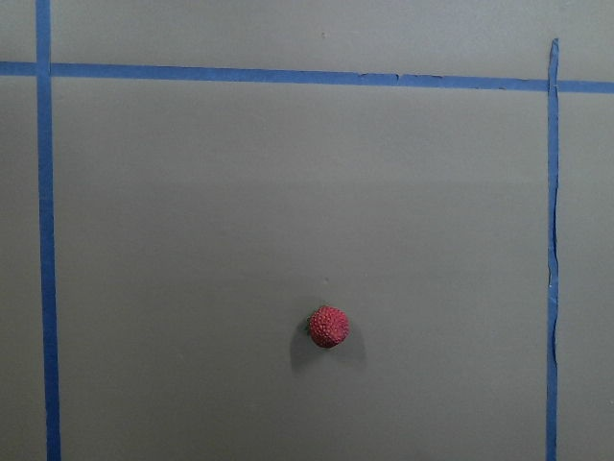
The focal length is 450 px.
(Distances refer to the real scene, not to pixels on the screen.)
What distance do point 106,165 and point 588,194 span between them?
15.37 inches

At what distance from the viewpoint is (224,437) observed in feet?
1.126

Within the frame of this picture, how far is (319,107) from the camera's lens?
34.7 centimetres

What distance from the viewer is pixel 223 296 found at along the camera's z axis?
0.341m

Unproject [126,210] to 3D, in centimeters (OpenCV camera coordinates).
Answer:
(-13.4, -1.7, 32.9)

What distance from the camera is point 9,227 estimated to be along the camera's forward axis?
1.047 ft

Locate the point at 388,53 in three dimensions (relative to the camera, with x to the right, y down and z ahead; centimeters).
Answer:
(6.4, -14.2, 35.3)

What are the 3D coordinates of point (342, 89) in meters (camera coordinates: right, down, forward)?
(0.027, -0.112, 0.349)

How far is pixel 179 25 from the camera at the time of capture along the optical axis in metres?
0.331

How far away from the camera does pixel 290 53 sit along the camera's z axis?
343 mm

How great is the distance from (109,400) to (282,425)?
13.1 cm

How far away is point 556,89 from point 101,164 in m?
0.370

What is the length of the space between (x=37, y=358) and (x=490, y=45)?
426mm

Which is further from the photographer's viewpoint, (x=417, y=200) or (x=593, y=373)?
(x=593, y=373)

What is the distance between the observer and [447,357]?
1.201 ft

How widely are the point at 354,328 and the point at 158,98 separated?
231mm

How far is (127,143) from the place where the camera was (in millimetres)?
328

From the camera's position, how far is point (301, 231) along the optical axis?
34.7 centimetres

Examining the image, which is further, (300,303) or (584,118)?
(584,118)

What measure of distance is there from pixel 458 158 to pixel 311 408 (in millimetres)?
232

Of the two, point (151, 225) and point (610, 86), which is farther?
point (610, 86)
